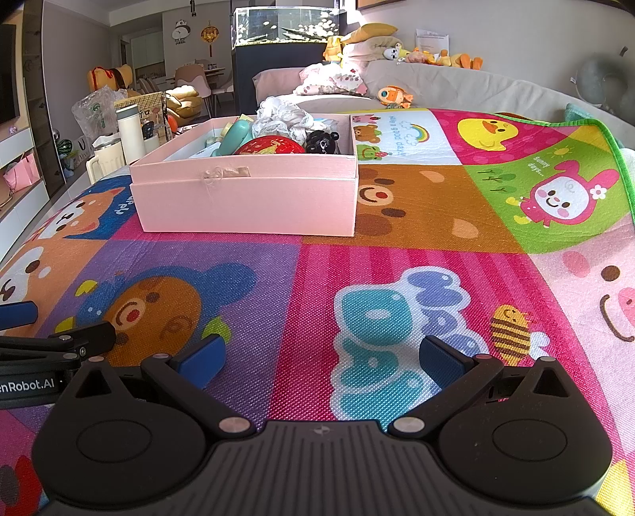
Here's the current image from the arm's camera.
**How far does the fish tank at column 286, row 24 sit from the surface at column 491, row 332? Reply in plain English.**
Straight-line distance, the surface at column 491, row 332 to the fish tank at column 286, row 24: 268.3 centimeters.

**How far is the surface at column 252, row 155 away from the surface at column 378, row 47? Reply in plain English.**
The straight-line distance between the surface at column 252, row 155 and the surface at column 378, row 47 is 190.2 centimeters.

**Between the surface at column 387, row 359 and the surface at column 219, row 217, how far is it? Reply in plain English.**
The Euclidean distance from the surface at column 219, row 217 to the surface at column 387, row 359 measures 16.9 centimeters.

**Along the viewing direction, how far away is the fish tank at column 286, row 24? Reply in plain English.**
The fish tank at column 286, row 24 is at a depth of 183.8 centimeters.

